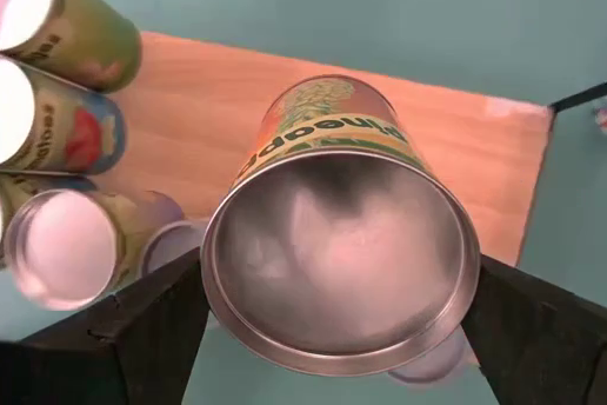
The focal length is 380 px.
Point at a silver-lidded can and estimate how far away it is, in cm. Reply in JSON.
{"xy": [13, 120], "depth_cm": 21.0}
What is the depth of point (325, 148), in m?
0.079
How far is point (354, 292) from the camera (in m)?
0.103
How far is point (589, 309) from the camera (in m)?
0.068
